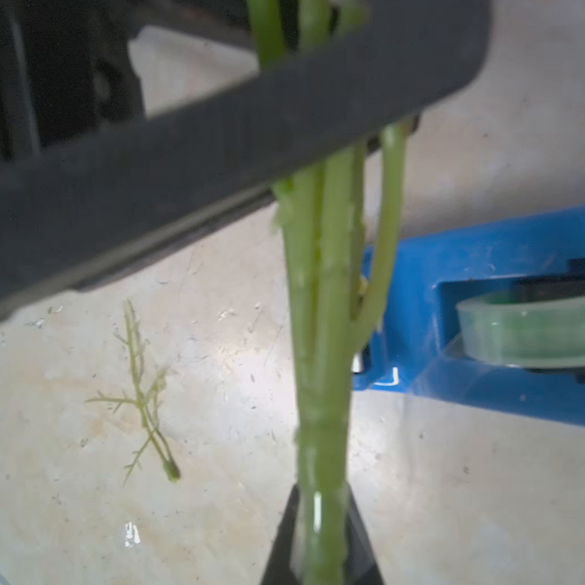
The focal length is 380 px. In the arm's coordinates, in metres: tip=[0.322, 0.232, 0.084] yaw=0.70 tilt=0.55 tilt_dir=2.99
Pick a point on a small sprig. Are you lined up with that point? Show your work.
Small sprig: at (144, 401)
Spot straight below the gripper: (388, 383)
Error right in the picture ≈ -0.140 m
Error up in the picture ≈ -0.028 m
Picture right, in the arm's axes = (cos(yaw), sin(yaw)) = (cos(0.70), sin(0.70)) = (0.765, 0.644)
Picture up, in the arm's axes = (-sin(yaw), cos(yaw)) = (-0.644, 0.765)
Move = error right · picture right + error up · picture up = -0.140 · (0.765, 0.644) + (-0.028) · (-0.644, 0.765) = (-0.089, -0.112) m
Goal = tip + move = (0.322, 0.232) + (-0.089, -0.112) = (0.233, 0.120) m
Distance to move = √((-0.089)² + (-0.112)²) = 0.143 m
Lined up (within 0.02 m)? 0.143 ≥ 0.02, so no
